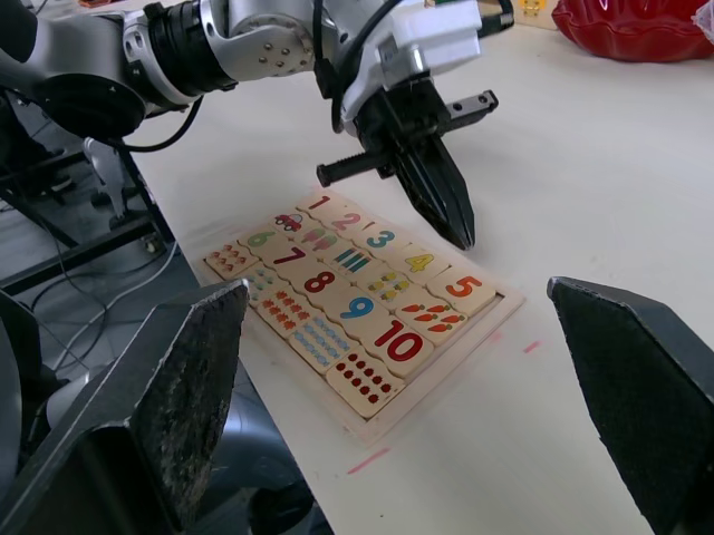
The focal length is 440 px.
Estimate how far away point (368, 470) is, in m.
0.20
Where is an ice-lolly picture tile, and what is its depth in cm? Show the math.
Position in the image: (360, 378)
Edges: (344, 400), (382, 362)
Size in the image = √((382 - 344)² + (400 - 362)²) = 54 px
Actual size ≈ 2.9 cm
Depth = focal length × actual size / size in the image = 440 × 2.9 / 54 = 23.6 cm
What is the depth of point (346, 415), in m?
0.22
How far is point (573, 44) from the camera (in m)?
0.56
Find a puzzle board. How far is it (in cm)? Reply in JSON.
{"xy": [377, 311], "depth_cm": 26.3}
